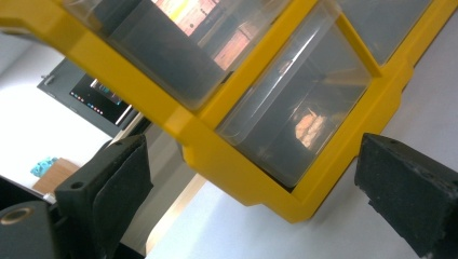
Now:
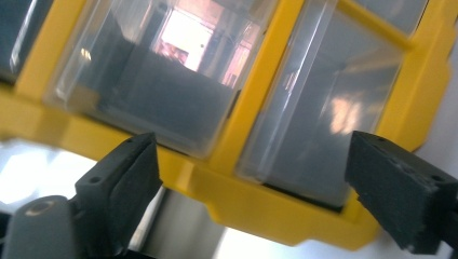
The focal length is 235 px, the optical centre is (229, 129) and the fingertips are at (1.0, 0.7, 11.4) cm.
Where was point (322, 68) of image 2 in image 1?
[305, 74]
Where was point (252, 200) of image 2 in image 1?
[225, 155]
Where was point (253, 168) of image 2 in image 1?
[233, 131]
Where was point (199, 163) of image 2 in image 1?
[188, 112]
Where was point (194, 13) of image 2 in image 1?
out of view
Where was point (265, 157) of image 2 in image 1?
[244, 125]
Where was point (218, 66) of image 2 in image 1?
[212, 39]
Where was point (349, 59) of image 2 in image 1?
[329, 73]
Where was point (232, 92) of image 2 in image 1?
[225, 72]
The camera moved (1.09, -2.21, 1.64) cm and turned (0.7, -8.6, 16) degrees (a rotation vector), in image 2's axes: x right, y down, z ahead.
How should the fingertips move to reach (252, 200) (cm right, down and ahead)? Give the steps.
Same point in image 1: (225, 155)
Lens distortion: small
Corrected for the turn = (225, 155) rotated by (-0.7, 8.6, -16) degrees = (268, 153)
Shift in y = 153 - 200 = -47 px
Pixels from centre = 153 - 129 = 24 px
Depth = (focal length * move down - pixels from centre * move ahead) / shift = (235 * (-2.21) - 24 * 1.64) / (-47) = (-519.35 - 39.36) / (-47) = -558.71 / (-47) = 11.9 cm
Right of the camera = (x - centre x) * depth / focal length = (252 - 229) * 11.9 / 235 = 1.2 cm
Down from the camera = (y - centre y) * depth / focal length = (200 - 129) * 11.9 / 235 = 3.6 cm
From the fingertips = (right, down, depth) - fingertips = (1.2, 3.6, 11.9) - (1.0, 0.7, 11.4) = (0.2, 2.9, 0.5) cm
Between the fingers? no
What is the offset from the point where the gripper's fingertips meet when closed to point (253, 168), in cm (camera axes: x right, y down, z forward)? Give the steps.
Same point in image 1: (233, 131)
Lens distortion: small
Corrected for the turn = (233, 131) rotated by (-0.7, 8.6, -16) degrees = (269, 128)
Shift in y = 128 - 168 = -40 px
Pixels from centre = 128 - 129 = -1 px
Depth = (focal length * move down - pixels from centre * move ahead) / shift = (235 * (-2.21) - (-1) * 1.64) / (-40) = (-519.35 - (-1.64)) / (-40) = -517.71 / (-40) = 12.9 cm
Right of the camera = (x - centre x) * depth / focal length = (253 - 229) * 12.9 / 235 = 1.3 cm
Down from the camera = (y - centre y) * depth / focal length = (168 - 129) * 12.9 / 235 = 2.1 cm
From the fingertips = (right, down, depth) - fingertips = (1.3, 2.1, 12.9) - (1.0, 0.7, 11.4) = (0.3, 1.4, 1.5) cm
Between the fingers? maybe
